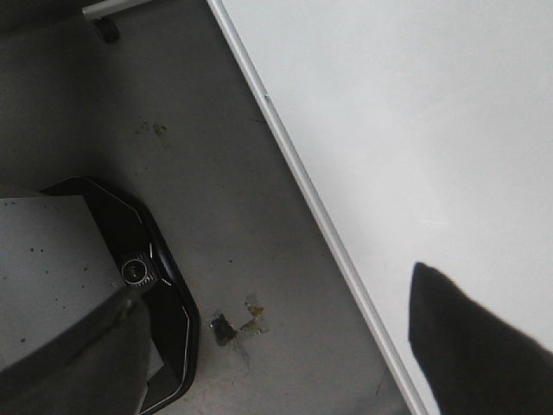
Question: What depth does the camera see the surface at <316, 344> at? Give it in millimeters. Roughly is fine. Write numbers in words.
Answer: One thousand thirty-two millimetres.

Question: Is the surface at <104, 121> nearer than 500 millimetres to the camera or not?
Answer: No.

Question: Give the 3D distance separating the surface at <226, 318> and the surface at <316, 344>. Give it in millimeters. Roughly is fine. Write numbers in words.
Answer: Two hundred twenty-six millimetres.

Question: What's the distance to the surface at <347, 168> from the camera position? Give it in millimeters. Roughly is fine. Write numbers in words.
Answer: Three hundred eighty-three millimetres.

Question: How far off is the surface at <34, 141> from whoever took this picture? Give it in millimeters. Roughly is fine. Write numbers in words.
Answer: One thousand twenty-eight millimetres.

Question: What's the depth of the surface at <435, 383> in this frame? Give it in millimeters. Roughly is fine. Write numbers in words.
Answer: One hundred one millimetres.

